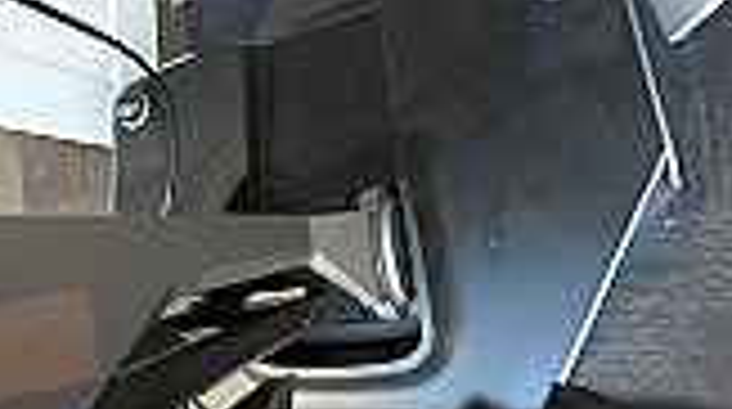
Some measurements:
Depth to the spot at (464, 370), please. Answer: Roughly 36.7 cm.
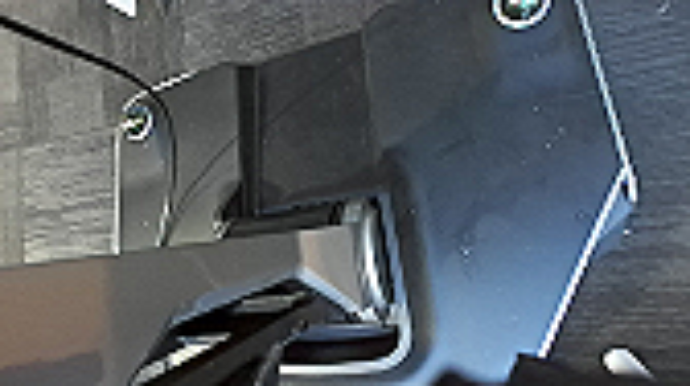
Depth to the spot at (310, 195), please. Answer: Roughly 46.5 cm.
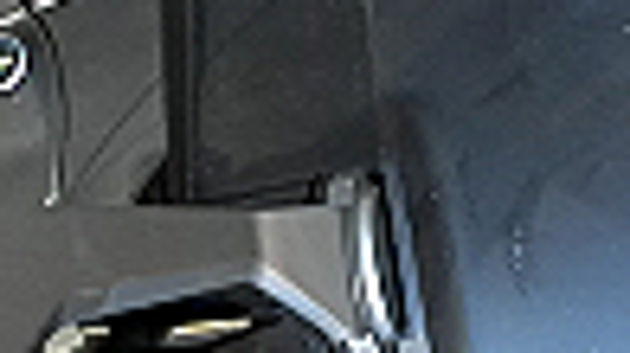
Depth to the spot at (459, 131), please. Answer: Roughly 39.7 cm.
